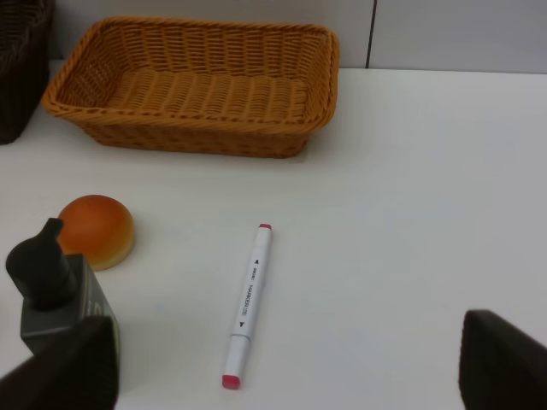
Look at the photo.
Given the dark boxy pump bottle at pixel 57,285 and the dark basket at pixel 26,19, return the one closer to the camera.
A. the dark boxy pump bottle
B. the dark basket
A.
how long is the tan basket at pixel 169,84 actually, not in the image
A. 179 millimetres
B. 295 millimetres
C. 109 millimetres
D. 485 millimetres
B.
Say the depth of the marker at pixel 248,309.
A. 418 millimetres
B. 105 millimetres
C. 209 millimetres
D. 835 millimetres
A.
